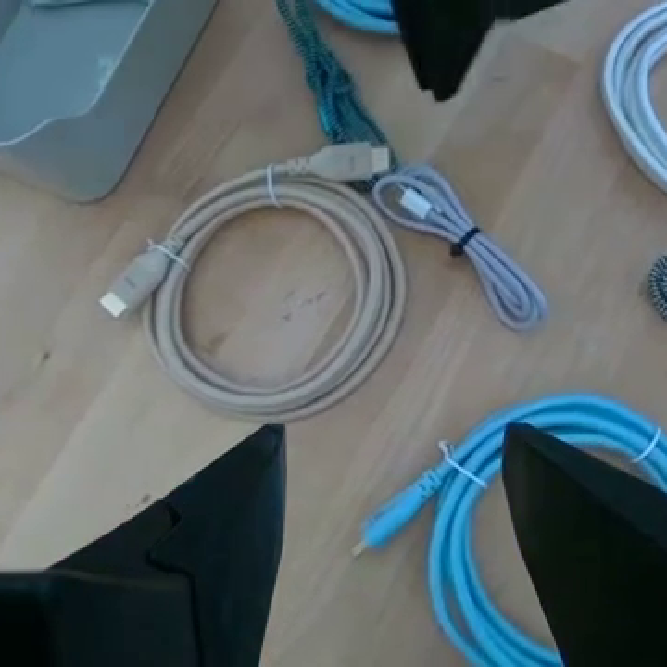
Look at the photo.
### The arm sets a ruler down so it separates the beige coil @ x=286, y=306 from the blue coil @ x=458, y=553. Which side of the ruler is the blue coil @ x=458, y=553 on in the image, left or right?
right

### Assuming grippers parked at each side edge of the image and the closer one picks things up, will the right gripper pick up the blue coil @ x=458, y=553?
yes

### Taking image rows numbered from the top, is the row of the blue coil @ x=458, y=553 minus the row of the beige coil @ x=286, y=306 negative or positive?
positive

